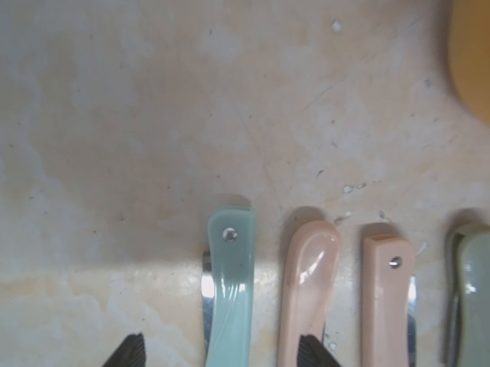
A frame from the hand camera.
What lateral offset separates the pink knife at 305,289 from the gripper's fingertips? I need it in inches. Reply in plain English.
Around 1.8 inches to the right.
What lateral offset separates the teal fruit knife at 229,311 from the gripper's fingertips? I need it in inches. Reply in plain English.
Around 0.4 inches to the right.
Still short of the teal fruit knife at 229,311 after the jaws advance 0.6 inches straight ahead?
yes
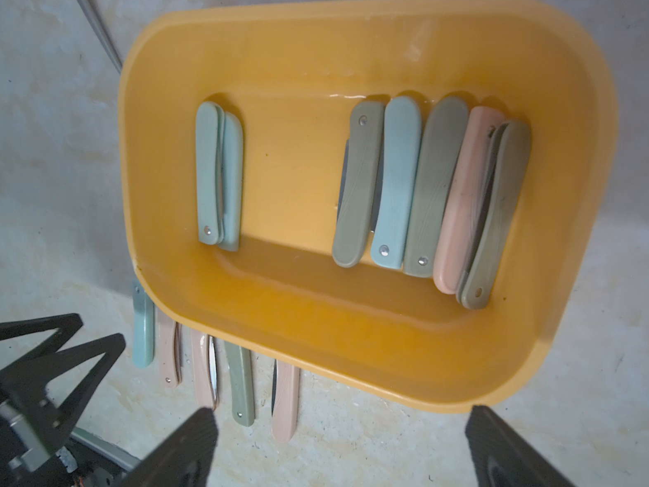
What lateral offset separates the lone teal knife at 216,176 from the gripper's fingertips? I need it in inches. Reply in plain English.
Around 3.8 inches to the left.
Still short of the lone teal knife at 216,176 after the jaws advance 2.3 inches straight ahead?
yes
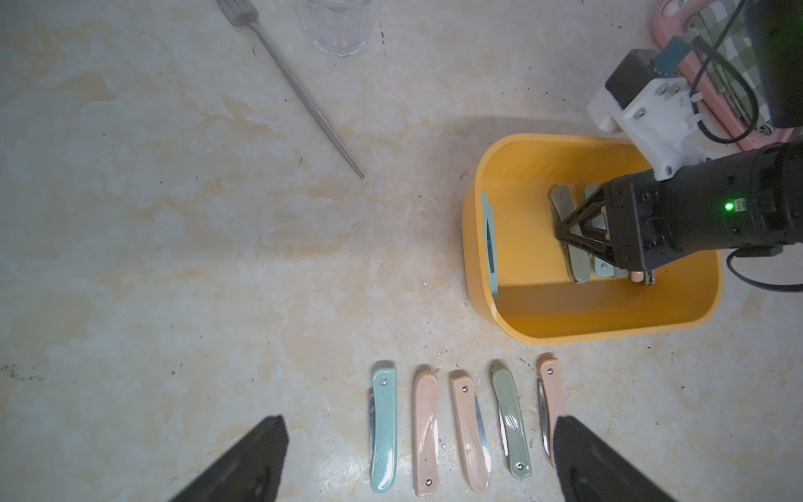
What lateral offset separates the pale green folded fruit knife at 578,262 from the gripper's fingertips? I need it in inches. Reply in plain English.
Around 7.0 inches to the right.
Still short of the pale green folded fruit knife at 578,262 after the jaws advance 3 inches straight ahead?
yes
